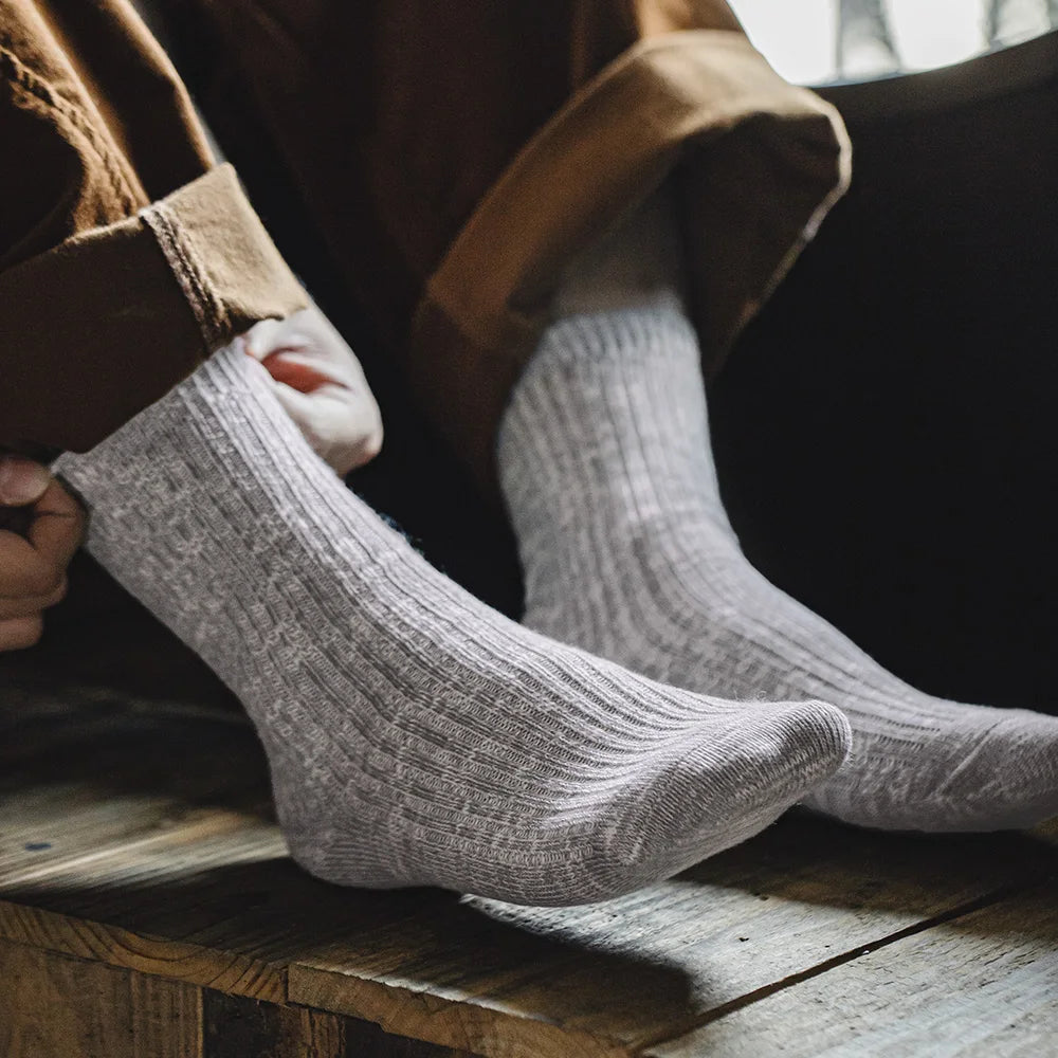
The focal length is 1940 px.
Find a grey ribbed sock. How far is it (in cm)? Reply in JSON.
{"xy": [418, 675], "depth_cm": 76.6}
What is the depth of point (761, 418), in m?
1.087
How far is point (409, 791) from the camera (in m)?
0.759
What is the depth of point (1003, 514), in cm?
99.8
